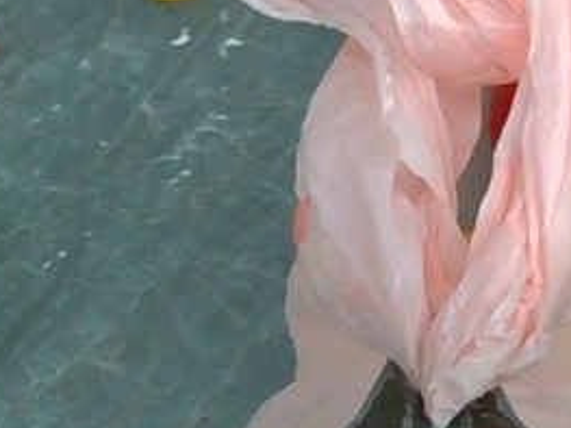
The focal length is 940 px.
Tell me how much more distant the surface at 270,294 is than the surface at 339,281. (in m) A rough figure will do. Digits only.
0.25
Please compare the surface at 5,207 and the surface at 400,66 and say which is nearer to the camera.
surface at 400,66
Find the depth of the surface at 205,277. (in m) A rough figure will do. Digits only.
0.39
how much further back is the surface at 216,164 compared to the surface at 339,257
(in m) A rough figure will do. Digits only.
0.29
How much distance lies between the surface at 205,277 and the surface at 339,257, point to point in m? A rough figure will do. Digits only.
0.27
